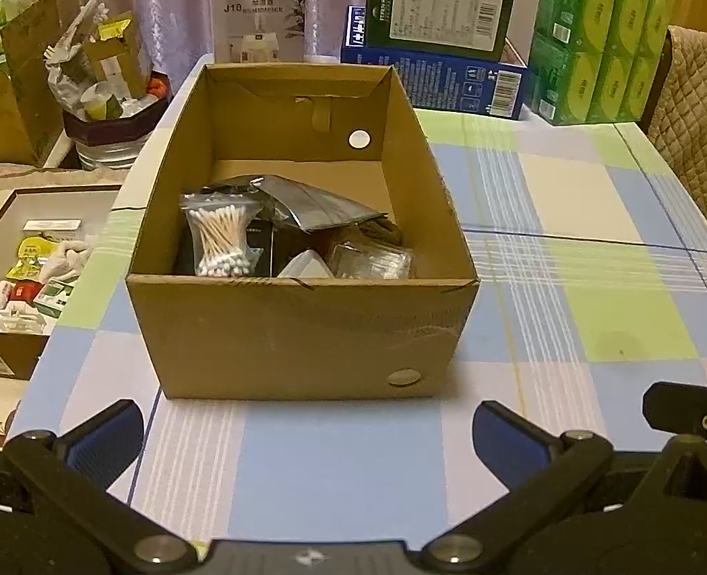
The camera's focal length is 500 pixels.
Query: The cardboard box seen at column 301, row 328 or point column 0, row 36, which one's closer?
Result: The cardboard box seen at column 301, row 328 is closest.
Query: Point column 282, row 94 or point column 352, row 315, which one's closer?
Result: Point column 352, row 315 is closest.
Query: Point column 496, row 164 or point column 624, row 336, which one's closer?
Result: Point column 624, row 336 is closest.
